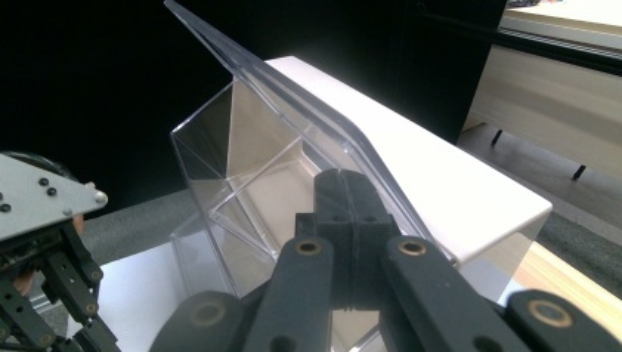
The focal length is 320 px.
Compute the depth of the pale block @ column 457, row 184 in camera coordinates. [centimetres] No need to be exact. 16 cm
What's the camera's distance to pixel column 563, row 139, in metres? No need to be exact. 1.29 m
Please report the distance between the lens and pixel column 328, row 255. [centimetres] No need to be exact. 7 cm
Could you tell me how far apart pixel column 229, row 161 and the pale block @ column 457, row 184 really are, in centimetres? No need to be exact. 26 cm
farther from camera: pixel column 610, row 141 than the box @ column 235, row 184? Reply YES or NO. YES
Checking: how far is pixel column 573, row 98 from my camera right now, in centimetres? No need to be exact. 121 cm
